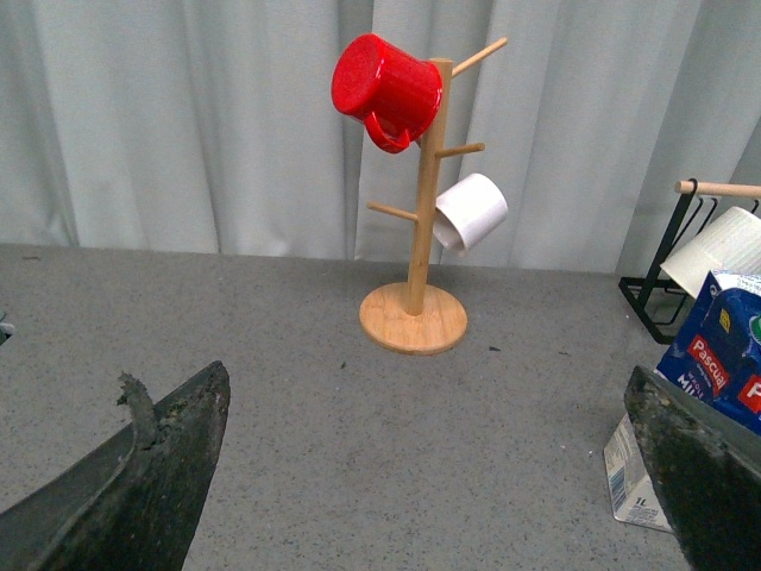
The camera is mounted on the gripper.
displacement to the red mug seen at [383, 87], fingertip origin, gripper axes Left: 5 mm; up: 23 mm; forward: 324 mm
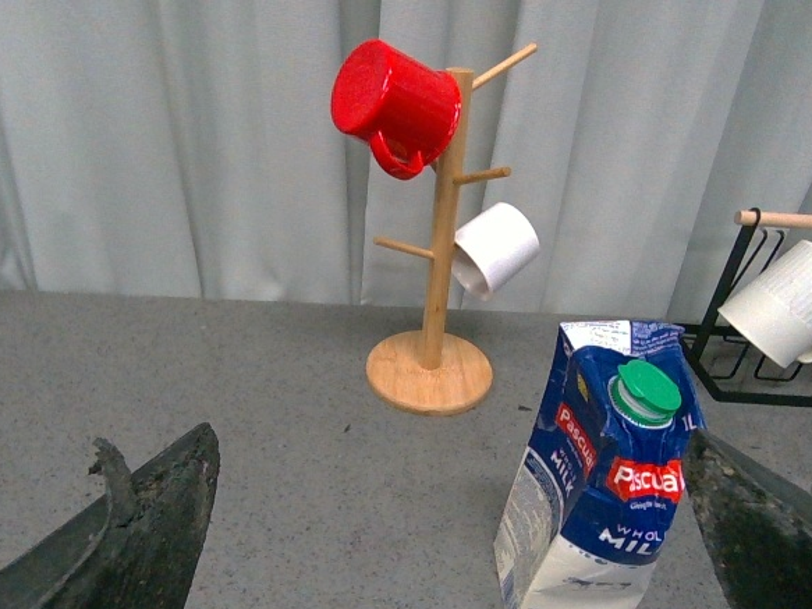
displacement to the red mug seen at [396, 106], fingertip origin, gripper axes Left: 7 mm; up: 20 mm; forward: 327 mm
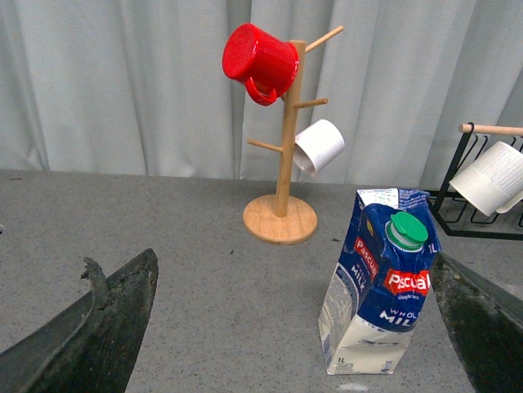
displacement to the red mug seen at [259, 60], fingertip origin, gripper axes Left: 10 mm; up: 23 mm; forward: 325 mm
